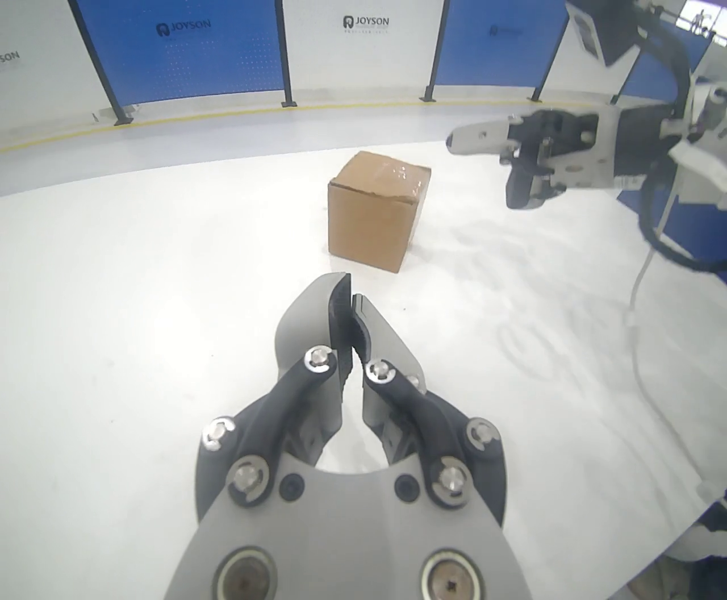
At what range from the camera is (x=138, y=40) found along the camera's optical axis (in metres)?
1.857

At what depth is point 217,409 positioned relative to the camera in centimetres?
19.7

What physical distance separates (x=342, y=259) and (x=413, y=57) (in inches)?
125.52

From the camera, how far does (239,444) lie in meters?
0.069

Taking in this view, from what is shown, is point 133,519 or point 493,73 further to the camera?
point 493,73

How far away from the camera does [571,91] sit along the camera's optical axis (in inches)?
119.29

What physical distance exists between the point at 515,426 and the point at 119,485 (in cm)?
27.6

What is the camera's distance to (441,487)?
0.188ft

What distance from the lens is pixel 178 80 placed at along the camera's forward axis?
2.156m

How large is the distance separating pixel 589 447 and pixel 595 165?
205 millimetres

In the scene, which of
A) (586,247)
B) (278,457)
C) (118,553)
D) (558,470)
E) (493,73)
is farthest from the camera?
(493,73)

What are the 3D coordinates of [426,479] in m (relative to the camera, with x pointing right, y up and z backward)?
(0.017, -0.041, -0.061)

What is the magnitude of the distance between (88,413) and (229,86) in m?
3.010

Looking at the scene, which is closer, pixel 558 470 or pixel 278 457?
pixel 278 457

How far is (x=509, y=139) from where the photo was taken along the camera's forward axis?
197mm

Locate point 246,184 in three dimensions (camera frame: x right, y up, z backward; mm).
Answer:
(-157, 169, -397)

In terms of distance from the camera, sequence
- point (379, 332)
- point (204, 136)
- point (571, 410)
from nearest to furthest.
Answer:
point (379, 332)
point (571, 410)
point (204, 136)

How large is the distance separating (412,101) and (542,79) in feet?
5.150

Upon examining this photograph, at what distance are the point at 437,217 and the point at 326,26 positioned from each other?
2.835 metres

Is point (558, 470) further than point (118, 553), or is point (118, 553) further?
point (558, 470)

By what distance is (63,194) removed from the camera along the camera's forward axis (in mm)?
369

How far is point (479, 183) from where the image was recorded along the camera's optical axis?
16.86 inches

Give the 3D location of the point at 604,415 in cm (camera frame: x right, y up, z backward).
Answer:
(20.0, -9.2, -20.4)
